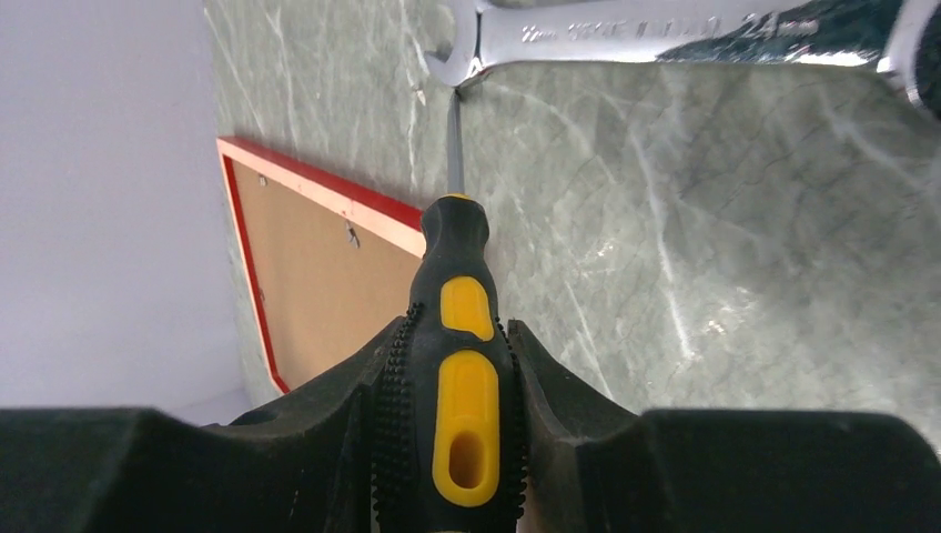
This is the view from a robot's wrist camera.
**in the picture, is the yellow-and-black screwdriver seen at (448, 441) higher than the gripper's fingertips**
no

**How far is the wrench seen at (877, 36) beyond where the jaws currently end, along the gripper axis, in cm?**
2.5

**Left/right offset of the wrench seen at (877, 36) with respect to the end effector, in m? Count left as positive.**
-0.094

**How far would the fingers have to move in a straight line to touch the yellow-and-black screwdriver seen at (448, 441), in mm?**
66

